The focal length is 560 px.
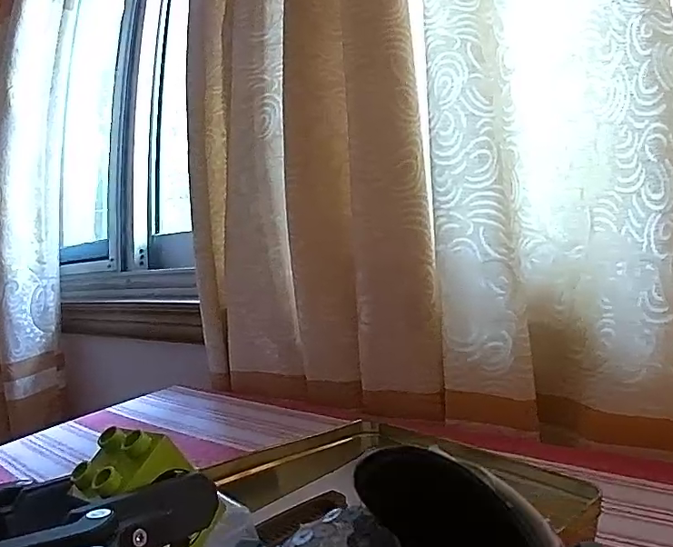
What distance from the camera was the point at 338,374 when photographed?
0.59 meters

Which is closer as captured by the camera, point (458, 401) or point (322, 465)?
point (322, 465)

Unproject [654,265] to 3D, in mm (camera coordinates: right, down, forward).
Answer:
(251, -17, 398)

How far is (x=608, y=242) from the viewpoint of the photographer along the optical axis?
433 millimetres

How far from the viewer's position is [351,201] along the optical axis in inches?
21.63

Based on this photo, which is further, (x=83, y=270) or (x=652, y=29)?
(x=83, y=270)

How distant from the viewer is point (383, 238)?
0.53 meters

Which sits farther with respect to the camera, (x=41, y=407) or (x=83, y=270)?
(x=83, y=270)

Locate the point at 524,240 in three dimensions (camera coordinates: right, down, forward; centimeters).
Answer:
(17.4, -3.5, 50.5)

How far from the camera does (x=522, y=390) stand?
47.8 cm

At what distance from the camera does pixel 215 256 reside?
68.6 centimetres

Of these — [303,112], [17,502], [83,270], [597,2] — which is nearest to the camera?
[17,502]

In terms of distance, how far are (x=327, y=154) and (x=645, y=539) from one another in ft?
1.47

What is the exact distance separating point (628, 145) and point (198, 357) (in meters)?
0.62

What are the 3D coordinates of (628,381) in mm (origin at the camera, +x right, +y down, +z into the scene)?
(249, 84, 425)

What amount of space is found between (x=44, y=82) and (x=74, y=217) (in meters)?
0.28

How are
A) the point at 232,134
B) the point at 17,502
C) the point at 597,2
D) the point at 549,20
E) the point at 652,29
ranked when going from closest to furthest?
the point at 17,502, the point at 652,29, the point at 597,2, the point at 549,20, the point at 232,134

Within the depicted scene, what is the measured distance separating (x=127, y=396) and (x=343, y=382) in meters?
0.48

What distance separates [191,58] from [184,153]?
336 mm

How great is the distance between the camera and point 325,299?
0.58 meters

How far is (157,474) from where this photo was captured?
0.521 ft

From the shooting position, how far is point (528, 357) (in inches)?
18.72

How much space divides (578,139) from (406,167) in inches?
6.20
